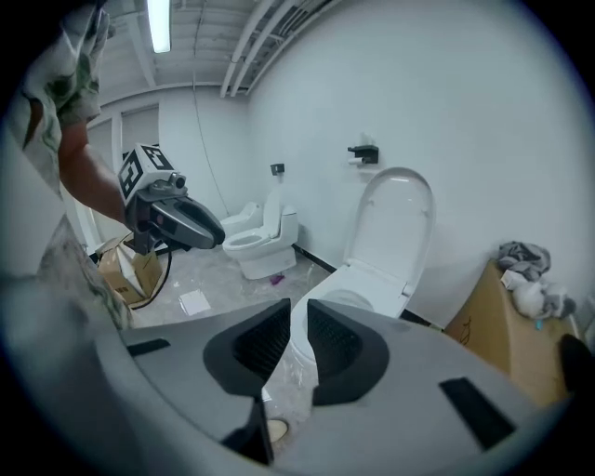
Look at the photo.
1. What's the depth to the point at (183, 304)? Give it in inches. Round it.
41
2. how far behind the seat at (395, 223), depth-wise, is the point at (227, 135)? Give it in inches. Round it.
59
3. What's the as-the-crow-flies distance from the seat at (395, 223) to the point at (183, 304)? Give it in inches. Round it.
70
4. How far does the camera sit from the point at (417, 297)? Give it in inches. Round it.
29
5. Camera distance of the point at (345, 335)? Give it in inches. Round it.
3
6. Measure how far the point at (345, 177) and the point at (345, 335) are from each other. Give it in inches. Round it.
44
